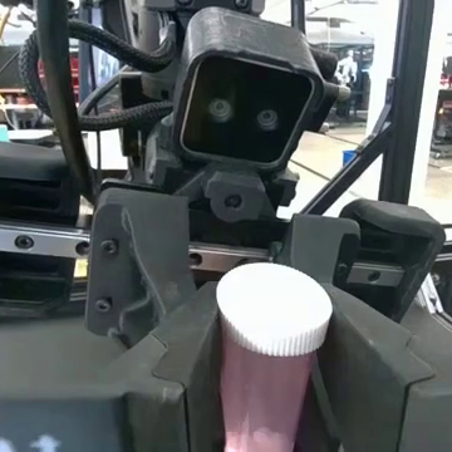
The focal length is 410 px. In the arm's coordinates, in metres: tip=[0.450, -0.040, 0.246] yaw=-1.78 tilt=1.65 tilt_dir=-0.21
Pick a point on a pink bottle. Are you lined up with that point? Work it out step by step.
Pink bottle: pixel (274, 303)
Going straight down, the gripper lands at: (269, 300)
Offset right in the picture ≈ -0.001 m
Offset up in the picture ≈ -0.016 m
Picture right, in the arm's axes = (cos(yaw), sin(yaw)) = (cos(-1.78), sin(-1.78)) = (-0.208, -0.978)
Picture up, in the arm's axes = (-sin(yaw), cos(yaw)) = (0.978, -0.208)
Move = offset right × picture right + offset up × picture up = -0.001 × (-0.208, -0.978) + (-0.016) × (0.978, -0.208) = (-0.015, 0.004) m
Goal = tip + move = (0.450, -0.040) + (-0.015, 0.004) = (0.435, -0.036) m
Length of the move = √((-0.015)² + 0.004²) = 0.016 m
Lined up (within 0.02 m)? 0.016 < 0.02, so yes
